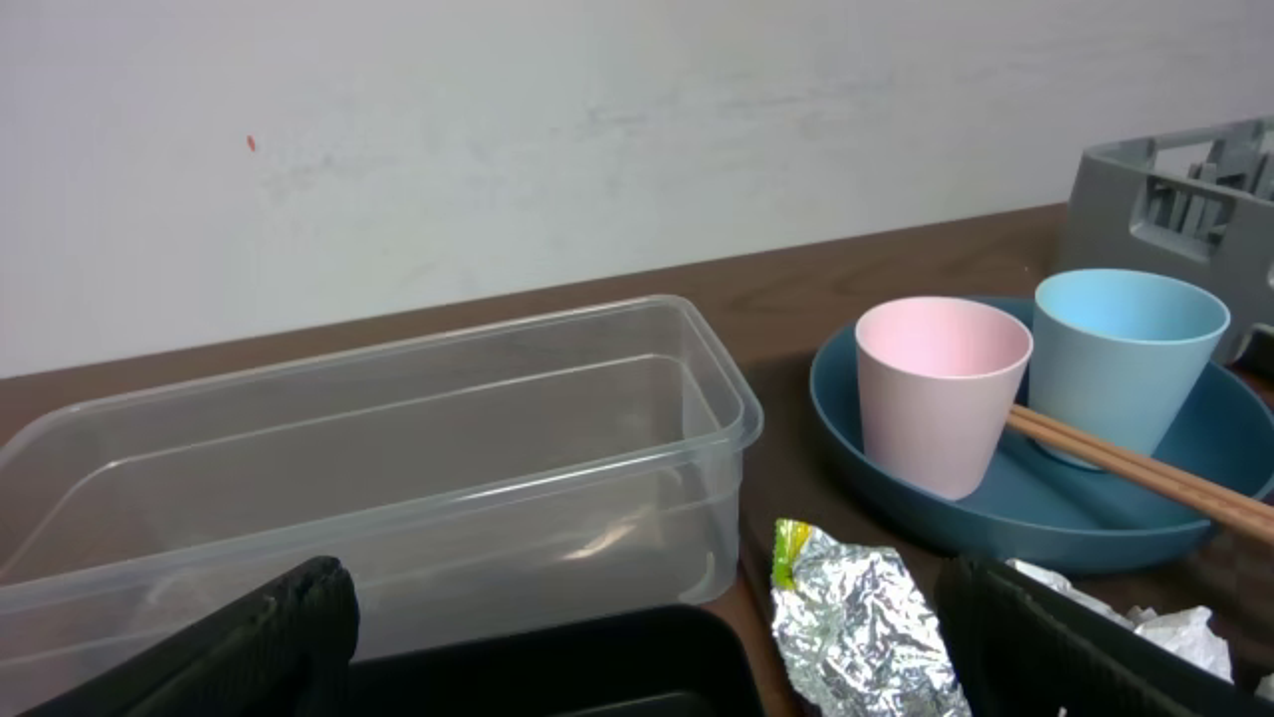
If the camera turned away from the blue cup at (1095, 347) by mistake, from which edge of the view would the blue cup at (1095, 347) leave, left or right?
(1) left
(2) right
(2) right
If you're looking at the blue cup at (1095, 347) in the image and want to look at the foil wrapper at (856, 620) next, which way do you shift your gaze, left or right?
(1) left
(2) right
(1) left
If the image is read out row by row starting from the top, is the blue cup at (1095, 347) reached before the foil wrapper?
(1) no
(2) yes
(2) yes
